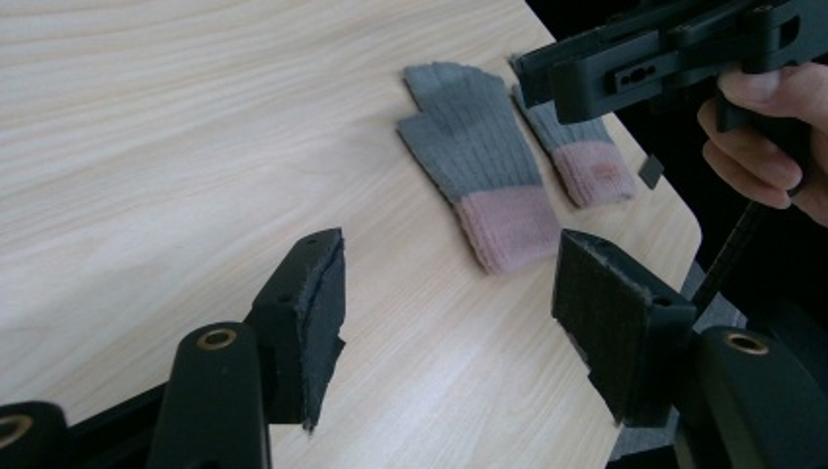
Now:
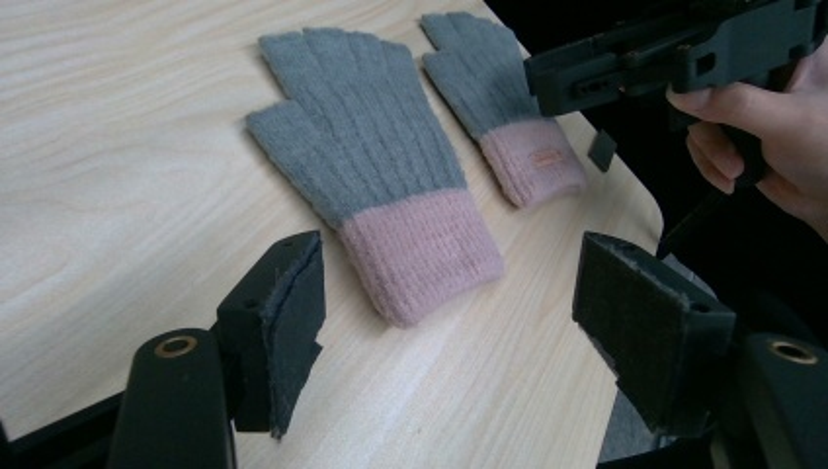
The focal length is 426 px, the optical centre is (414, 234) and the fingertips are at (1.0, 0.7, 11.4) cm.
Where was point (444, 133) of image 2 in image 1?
[527, 145]
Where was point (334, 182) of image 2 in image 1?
[455, 171]
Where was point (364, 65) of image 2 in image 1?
[472, 90]
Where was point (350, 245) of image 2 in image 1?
[465, 215]
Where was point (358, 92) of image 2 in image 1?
[468, 110]
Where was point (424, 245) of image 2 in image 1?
[514, 221]
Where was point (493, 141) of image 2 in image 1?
[563, 154]
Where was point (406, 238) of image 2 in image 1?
[503, 215]
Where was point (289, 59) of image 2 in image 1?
[424, 83]
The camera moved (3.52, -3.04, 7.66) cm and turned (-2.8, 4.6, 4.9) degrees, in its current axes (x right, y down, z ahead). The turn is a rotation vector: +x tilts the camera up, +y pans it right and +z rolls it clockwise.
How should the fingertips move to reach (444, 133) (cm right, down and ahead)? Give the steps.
Same point in image 1: (527, 145)
Lens distortion: small
Without the rotation = (527, 145) rotated by (2.8, -4.6, -4.9) degrees = (483, 117)
Parallax in x = 483 - 444 = 39 px
Pixels from centre = 483 - 414 = 69 px
Depth = (focal length * move right - pixels from centre * move ahead) / parallax = (426 * 3.52 - 69 * 7.66) / 39 = (1499.52 - 528.54) / 39 = 970.98 / 39 = 24.9 cm
Right of the camera = (x - centre x) * depth / focal length = (444 - 414) * 24.9 / 426 = 1.8 cm
Down from the camera = (y - centre y) * depth / focal length = (133 - 234) * 24.9 / 426 = -5.9 cm
From the fingertips = (right, down, depth) - fingertips = (1.8, -5.9, 24.9) - (1.0, 0.7, 11.4) = (0.8, -6.6, 13.5) cm
Would closing now pinch that exact spot? no
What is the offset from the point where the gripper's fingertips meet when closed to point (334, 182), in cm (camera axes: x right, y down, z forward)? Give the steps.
Same point in image 1: (455, 171)
Lens distortion: small
Without the rotation = (455, 171) rotated by (2.8, -4.6, -4.9) degrees = (414, 148)
Parallax in x = 414 - 334 = 80 px
Pixels from centre = 414 - 414 = 0 px
Depth = (focal length * move right - pixels from centre * move ahead) / parallax = (426 * 3.52 - 0 * 7.66) / 80 = (1499.52 - 0) / 80 = 1499.52 / 80 = 18.7 cm
Right of the camera = (x - centre x) * depth / focal length = (334 - 414) * 18.7 / 426 = -3.5 cm
Down from the camera = (y - centre y) * depth / focal length = (182 - 234) * 18.7 / 426 = -2.3 cm
From the fingertips = (right, down, depth) - fingertips = (-3.5, -2.3, 18.7) - (1.0, 0.7, 11.4) = (-4.5, -3.0, 7.3) cm
Would closing now pinch that exact spot? no
